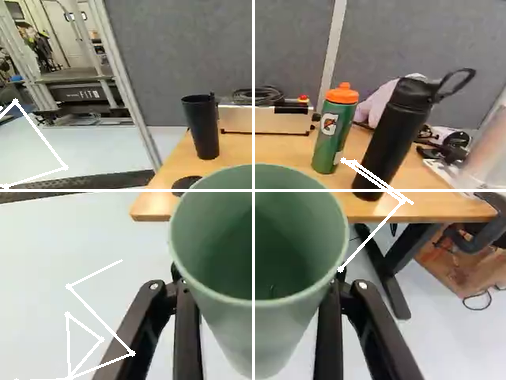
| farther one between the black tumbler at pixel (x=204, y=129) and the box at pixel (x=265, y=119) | the box |
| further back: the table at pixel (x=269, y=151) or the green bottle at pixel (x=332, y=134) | the table |
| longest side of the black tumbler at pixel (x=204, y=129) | 184 mm |
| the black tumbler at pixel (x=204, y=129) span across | 82 mm |
